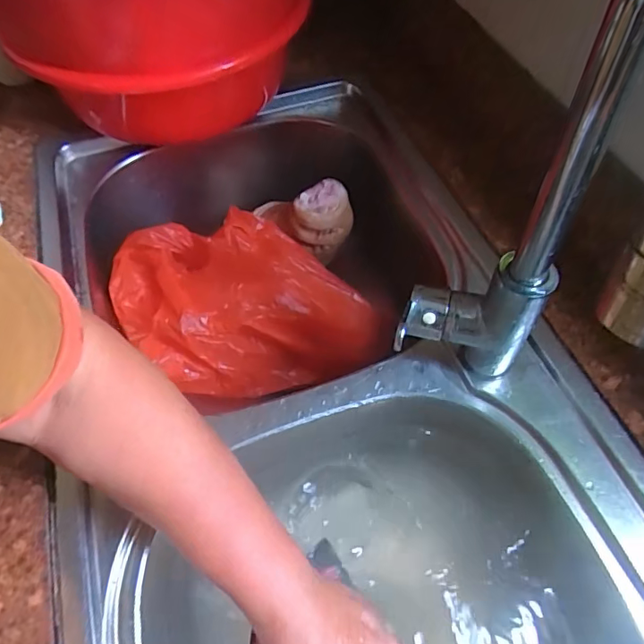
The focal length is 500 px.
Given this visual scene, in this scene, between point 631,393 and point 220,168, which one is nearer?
point 631,393

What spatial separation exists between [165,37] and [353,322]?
31.9 centimetres

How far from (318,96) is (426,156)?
162mm

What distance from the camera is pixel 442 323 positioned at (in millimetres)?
375

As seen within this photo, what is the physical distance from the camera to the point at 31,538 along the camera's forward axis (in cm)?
34.6

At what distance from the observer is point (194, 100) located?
0.492 meters

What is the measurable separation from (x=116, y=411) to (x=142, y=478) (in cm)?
4.4

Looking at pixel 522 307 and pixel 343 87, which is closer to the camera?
pixel 522 307

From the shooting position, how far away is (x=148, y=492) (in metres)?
0.281

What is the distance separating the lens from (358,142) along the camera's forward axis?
61.7 centimetres

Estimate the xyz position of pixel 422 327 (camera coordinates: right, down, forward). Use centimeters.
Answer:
(7.7, 0.4, 38.2)

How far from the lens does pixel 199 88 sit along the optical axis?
1.563ft

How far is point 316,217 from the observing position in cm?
58.8

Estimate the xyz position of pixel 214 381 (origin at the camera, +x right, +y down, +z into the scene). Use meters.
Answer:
(-0.112, 0.062, 0.518)

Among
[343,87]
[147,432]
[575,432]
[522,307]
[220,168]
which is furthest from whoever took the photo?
[220,168]

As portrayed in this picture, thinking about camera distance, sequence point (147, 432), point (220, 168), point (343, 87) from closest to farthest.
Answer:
point (147, 432), point (343, 87), point (220, 168)

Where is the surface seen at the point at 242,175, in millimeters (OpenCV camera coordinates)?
(-115, -213, 726)

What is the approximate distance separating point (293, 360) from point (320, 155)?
0.290 meters

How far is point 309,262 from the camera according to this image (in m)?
0.562

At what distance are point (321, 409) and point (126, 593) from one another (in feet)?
0.620

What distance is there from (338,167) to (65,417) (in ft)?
1.692

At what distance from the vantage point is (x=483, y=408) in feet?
1.338

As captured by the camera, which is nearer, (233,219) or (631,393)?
(631,393)
